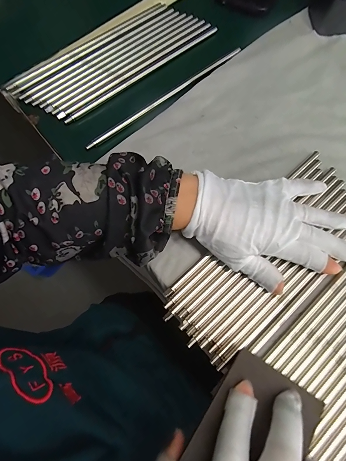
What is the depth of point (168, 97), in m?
0.320
